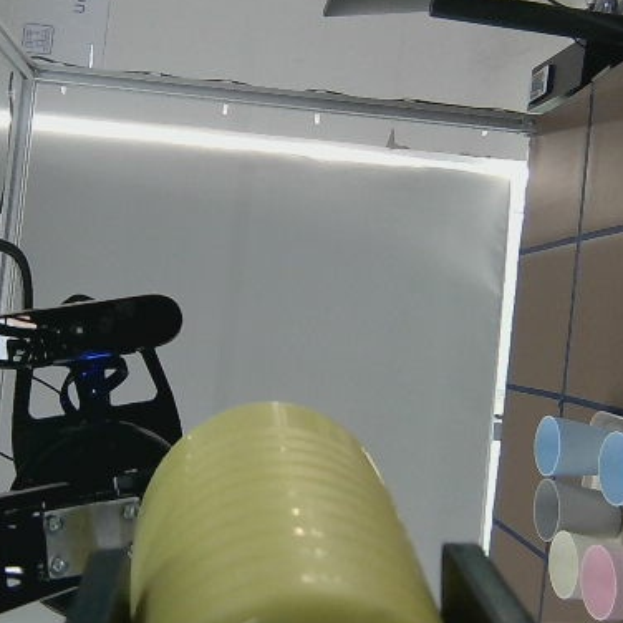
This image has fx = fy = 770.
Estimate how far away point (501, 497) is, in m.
1.33
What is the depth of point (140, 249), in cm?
208.4
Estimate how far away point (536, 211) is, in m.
1.32
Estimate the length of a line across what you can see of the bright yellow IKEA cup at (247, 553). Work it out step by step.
Real size ≈ 5.4 cm
Edge pixels: (135, 553), (413, 553)
Size in the image = 413 − 135 = 278 px
